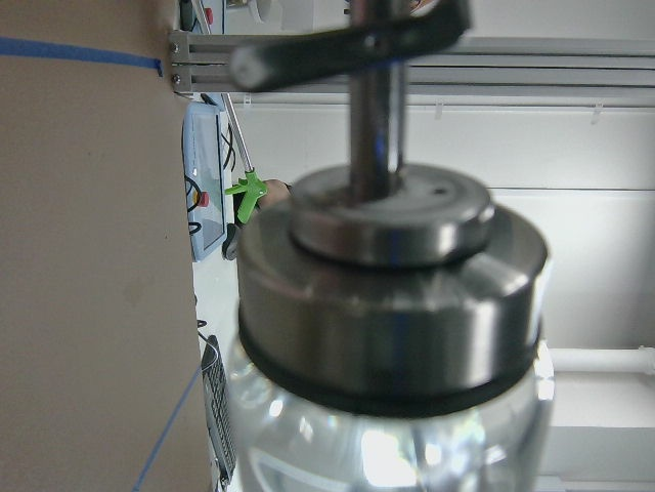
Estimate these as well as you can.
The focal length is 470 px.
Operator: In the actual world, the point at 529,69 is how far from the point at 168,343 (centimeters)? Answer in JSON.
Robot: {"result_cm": 50.7}
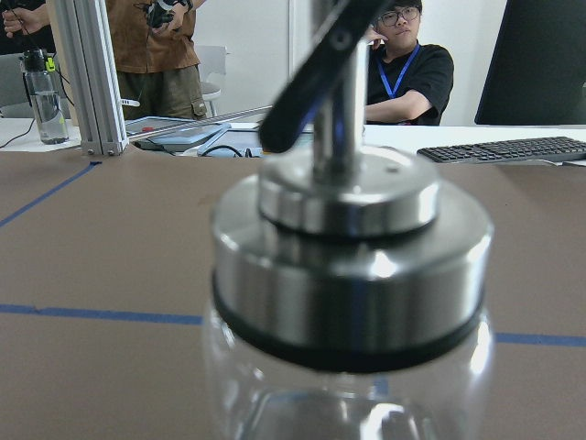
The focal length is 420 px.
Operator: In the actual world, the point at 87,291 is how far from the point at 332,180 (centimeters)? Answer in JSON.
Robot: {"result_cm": 25.1}
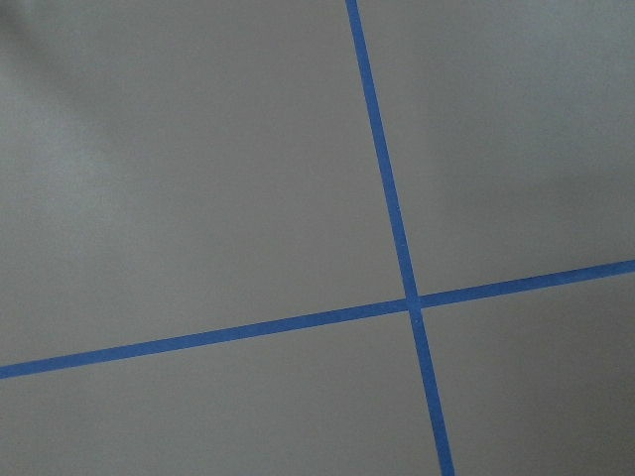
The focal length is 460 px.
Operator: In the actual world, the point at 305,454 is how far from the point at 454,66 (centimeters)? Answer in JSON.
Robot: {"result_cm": 35.4}
